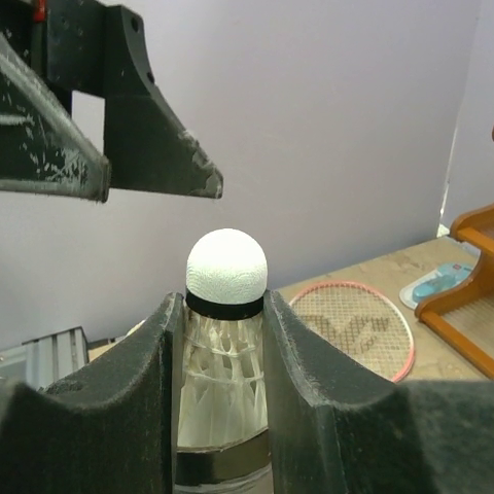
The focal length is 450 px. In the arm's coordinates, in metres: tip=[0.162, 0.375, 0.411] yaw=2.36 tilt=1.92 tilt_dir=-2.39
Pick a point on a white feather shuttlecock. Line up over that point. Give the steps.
White feather shuttlecock: at (221, 419)
Spot straight below the gripper: (223, 299)
Error right in the image ≈ -0.003 m
Error up in the image ≈ -0.025 m
Image right, in the arm's axes = (cos(yaw), sin(yaw)) = (cos(2.36), sin(2.36)) = (-0.710, 0.704)
Image up, in the arm's axes = (-sin(yaw), cos(yaw)) = (-0.704, -0.710)
Move = error right · image right + error up · image up = -0.003 · (-0.710, 0.704) + (-0.025) · (-0.704, -0.710) = (0.020, 0.016) m
New position = tip + move = (0.162, 0.375) + (0.020, 0.016) = (0.182, 0.391) m
Distance to move = √(0.020² + 0.016²) = 0.026 m
Lined up to begin with (within 0.02 m)? 0.026 ≥ 0.02, so no
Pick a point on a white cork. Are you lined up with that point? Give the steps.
White cork: at (227, 272)
Spot straight below the gripper: (223, 299)
Error right in the image ≈ 0.003 m
Error up in the image ≈ -0.011 m (measured in the arm's xy plane; from this camera angle, the point appears above the landing spot)
Image right, in the arm's axes = (cos(yaw), sin(yaw)) = (cos(2.36), sin(2.36)) = (-0.710, 0.704)
Image up, in the arm's axes = (-sin(yaw), cos(yaw)) = (-0.704, -0.710)
Move = error right · image right + error up · image up = 0.003 · (-0.710, 0.704) + (-0.011) · (-0.704, -0.710) = (0.006, 0.010) m
New position = tip + move = (0.162, 0.375) + (0.006, 0.010) = (0.168, 0.385) m
Distance to move = √(0.006² + 0.010²) = 0.012 m
Lined up (within 0.02 m)? 0.012 < 0.02, so yes
